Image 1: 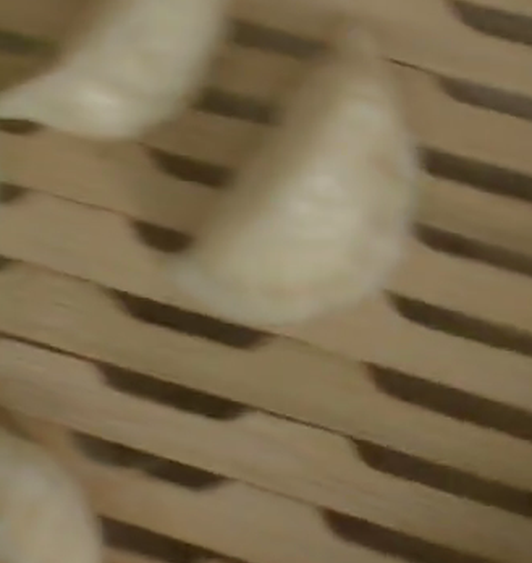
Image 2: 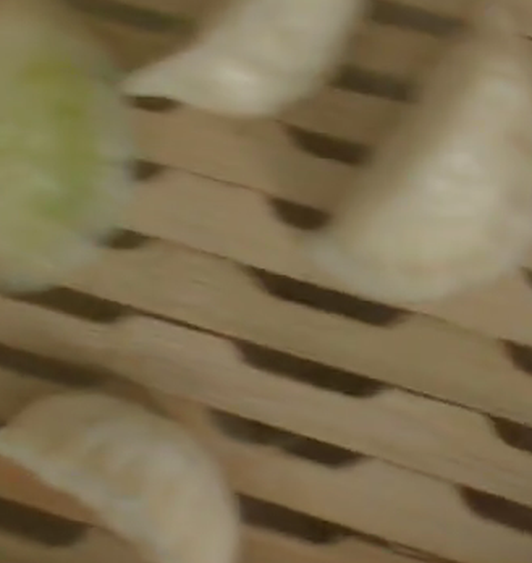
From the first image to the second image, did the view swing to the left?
yes
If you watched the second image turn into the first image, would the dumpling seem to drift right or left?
left
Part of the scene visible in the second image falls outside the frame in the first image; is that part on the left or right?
left
